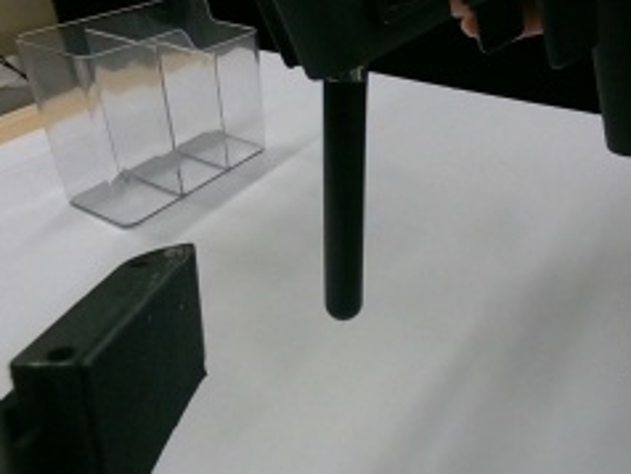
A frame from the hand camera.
Measured across, the organizer comes to 0.130 metres.
